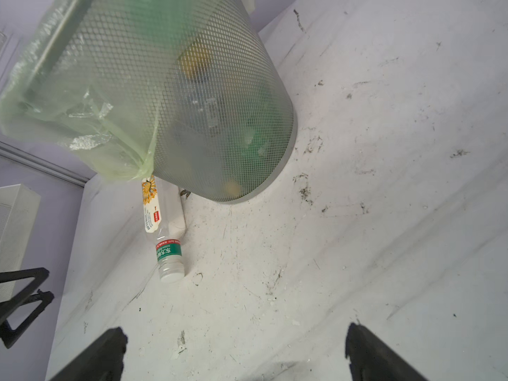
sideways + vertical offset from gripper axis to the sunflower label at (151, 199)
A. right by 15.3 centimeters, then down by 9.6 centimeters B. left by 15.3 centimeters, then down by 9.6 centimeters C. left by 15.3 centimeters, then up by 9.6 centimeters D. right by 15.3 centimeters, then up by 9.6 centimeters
B. left by 15.3 centimeters, then down by 9.6 centimeters

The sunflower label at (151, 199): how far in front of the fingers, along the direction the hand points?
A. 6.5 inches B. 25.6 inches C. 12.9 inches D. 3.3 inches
C. 12.9 inches

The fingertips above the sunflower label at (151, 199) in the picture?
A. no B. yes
A. no

